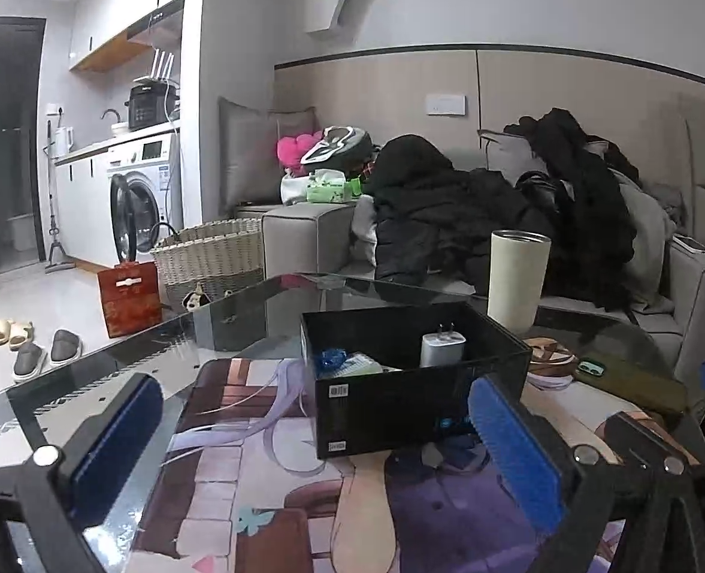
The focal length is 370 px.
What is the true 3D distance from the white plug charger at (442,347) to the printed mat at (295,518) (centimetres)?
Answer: ~21.2 centimetres
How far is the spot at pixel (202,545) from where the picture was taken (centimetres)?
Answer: Its depth is about 17.1 centimetres.
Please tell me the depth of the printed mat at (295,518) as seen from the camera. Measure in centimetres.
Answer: It's about 20.3 centimetres away.
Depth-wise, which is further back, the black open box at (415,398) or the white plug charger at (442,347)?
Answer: Looks like the white plug charger.
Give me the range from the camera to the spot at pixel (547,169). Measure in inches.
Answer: The spot at pixel (547,169) sits about 40.1 inches away.
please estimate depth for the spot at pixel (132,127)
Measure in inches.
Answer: The camera is 62.9 inches from the spot at pixel (132,127).
